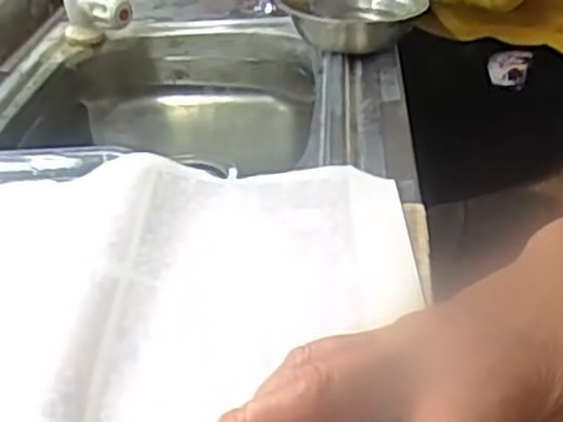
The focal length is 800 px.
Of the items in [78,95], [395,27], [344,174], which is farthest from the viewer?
[78,95]

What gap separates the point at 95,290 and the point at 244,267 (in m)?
0.09

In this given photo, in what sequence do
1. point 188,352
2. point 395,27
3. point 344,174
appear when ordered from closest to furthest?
1. point 188,352
2. point 344,174
3. point 395,27

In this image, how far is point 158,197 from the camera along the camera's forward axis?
1.989 feet

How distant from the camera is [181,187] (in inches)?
24.69

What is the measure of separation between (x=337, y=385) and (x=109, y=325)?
262 mm

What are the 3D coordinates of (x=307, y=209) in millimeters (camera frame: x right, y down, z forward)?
(20, -1, 588)

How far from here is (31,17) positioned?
113.1 cm

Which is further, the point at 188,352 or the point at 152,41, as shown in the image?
the point at 152,41

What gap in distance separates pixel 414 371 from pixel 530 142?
931 millimetres

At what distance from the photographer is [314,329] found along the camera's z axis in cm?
49.4

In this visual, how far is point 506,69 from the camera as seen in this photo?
1.04 metres

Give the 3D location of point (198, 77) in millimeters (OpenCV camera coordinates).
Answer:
(-100, -165, 1035)

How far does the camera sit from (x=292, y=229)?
0.56 m

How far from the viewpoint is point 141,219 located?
0.57 meters

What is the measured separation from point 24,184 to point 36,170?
0.047 ft

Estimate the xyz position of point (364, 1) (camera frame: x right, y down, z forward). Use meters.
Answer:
(0.099, -0.243, 0.948)

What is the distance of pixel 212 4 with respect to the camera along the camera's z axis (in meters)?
1.10

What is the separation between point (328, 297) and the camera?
0.51 m

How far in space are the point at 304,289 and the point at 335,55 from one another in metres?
0.40

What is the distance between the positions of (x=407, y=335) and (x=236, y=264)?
278 millimetres

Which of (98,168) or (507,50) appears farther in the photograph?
(507,50)

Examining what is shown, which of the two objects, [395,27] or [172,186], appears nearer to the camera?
[172,186]
